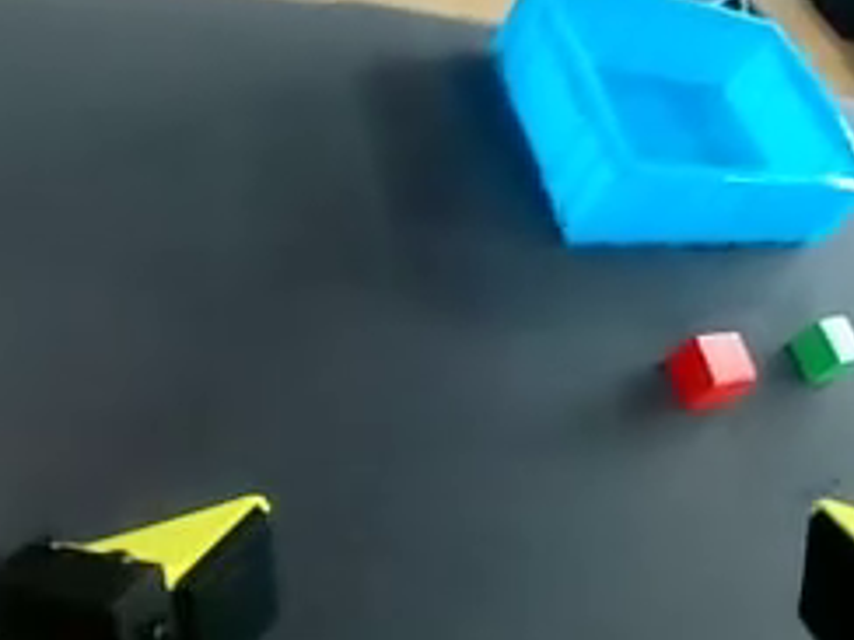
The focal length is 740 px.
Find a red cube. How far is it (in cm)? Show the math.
Location: (708, 368)
Edge pixels: (672, 386), (750, 353)
Span in the image = √((750 - 672)² + (386 - 353)²) = 85 px
Physical span ≈ 4.3 cm
Distance from the camera = focal length × physical span / span in the image = 740 × 4.3 / 85 = 37.4 cm
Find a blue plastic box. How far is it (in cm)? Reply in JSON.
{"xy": [680, 124], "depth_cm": 51.4}
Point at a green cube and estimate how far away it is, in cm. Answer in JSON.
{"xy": [827, 351], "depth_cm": 40.8}
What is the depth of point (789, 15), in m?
2.686
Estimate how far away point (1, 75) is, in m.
0.294
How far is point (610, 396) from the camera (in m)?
0.351
